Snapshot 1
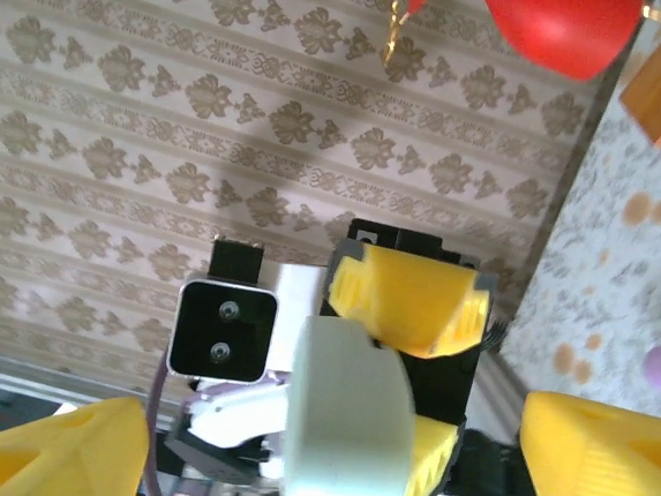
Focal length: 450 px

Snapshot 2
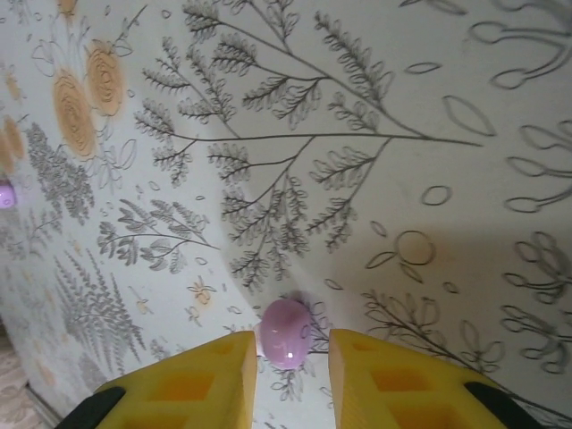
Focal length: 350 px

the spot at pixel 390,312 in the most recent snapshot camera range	91 millimetres.
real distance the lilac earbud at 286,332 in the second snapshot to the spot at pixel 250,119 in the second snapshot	63 millimetres.
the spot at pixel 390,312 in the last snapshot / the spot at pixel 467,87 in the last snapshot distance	57 millimetres.
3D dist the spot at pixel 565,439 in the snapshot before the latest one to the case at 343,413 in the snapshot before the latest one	40 millimetres.
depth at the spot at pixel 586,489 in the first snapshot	72 millimetres.
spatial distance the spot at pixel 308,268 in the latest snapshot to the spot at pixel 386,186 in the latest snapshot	36 millimetres.
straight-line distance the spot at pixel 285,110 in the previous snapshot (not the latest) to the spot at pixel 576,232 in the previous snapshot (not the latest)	464 millimetres.
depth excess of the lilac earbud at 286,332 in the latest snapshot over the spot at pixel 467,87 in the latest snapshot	37 millimetres.
